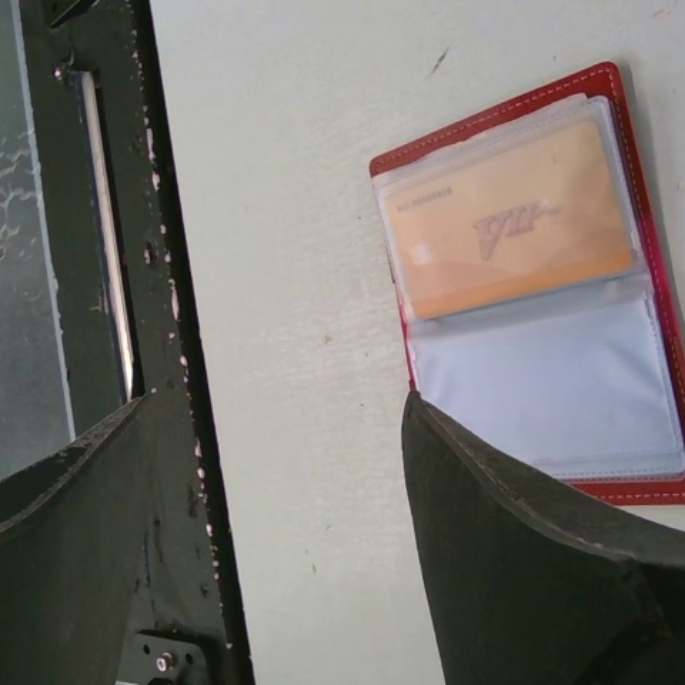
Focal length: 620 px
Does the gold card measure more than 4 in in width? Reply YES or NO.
NO
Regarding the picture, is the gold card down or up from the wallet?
up
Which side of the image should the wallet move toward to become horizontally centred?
left
